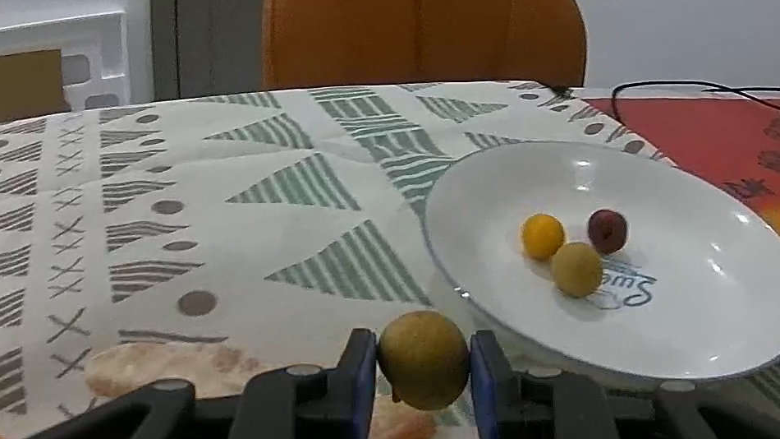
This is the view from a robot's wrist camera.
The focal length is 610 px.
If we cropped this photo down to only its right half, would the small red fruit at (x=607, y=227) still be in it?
yes
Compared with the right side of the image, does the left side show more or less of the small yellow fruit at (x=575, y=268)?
less
